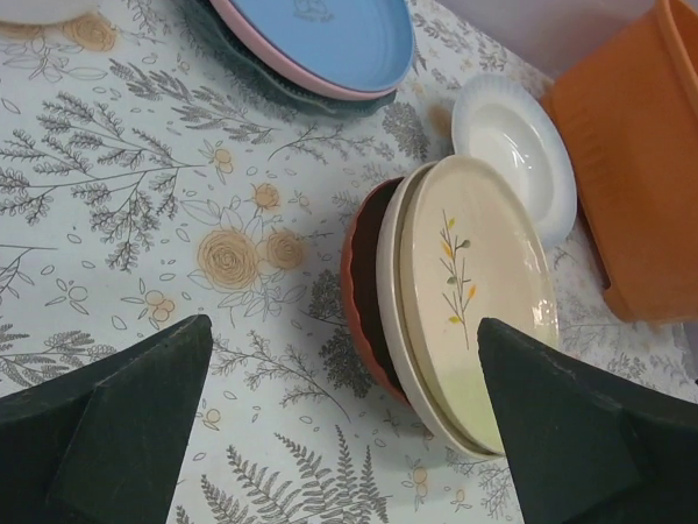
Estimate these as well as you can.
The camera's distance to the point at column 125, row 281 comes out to 0.243 m.
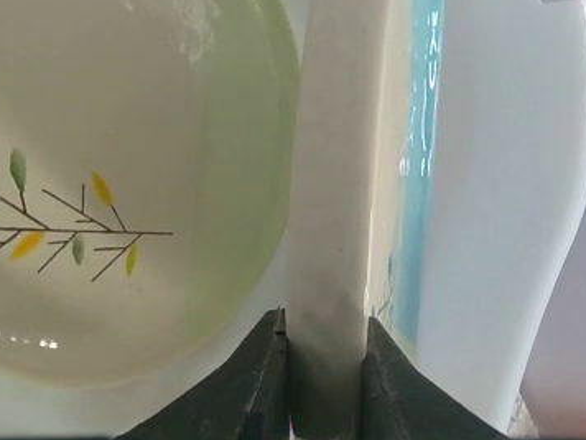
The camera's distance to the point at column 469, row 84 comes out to 0.277 m.
